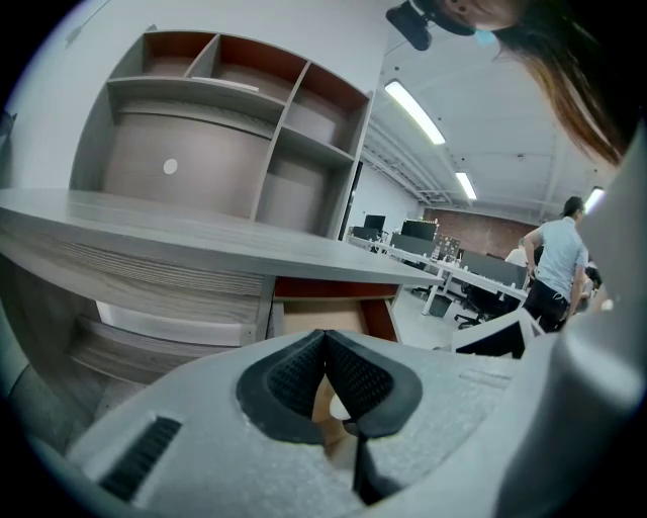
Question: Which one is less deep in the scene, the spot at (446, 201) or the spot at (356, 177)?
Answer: spot at (356, 177)

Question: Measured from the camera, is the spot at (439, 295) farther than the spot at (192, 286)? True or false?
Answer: true

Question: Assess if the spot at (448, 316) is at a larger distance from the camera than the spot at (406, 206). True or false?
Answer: false

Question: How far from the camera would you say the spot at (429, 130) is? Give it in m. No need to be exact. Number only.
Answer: 1.4

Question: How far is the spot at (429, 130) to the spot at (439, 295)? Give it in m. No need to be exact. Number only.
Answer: 2.4

